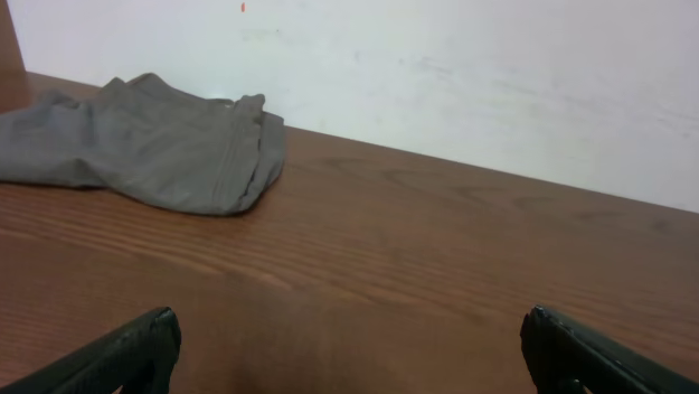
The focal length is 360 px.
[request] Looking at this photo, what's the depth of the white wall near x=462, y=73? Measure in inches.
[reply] 21.2
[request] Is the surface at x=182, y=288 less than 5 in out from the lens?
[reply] No.
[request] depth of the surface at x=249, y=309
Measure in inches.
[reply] 11.5
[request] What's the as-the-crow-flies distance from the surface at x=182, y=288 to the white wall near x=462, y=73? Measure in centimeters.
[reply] 46.8
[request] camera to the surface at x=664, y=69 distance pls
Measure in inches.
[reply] 20.5
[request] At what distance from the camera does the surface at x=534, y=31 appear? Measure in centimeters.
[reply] 50.4
